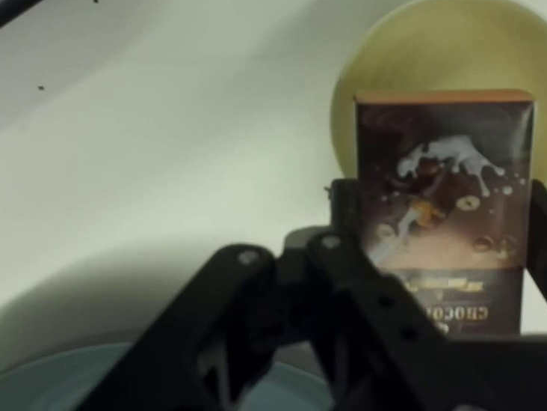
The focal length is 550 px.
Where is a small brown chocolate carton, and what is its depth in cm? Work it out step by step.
Location: (443, 144)
Edge pixels: (362, 215), (527, 213)
Apparent span = √((527 - 362)² + (215 - 213)²) = 165 px
Physical span ≈ 4.4 cm
Depth = focal length × physical span / apparent span = 550 × 4.4 / 165 = 14.7 cm
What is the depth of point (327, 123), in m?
0.212
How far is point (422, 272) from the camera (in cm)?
15.1
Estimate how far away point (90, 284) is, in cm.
23.6
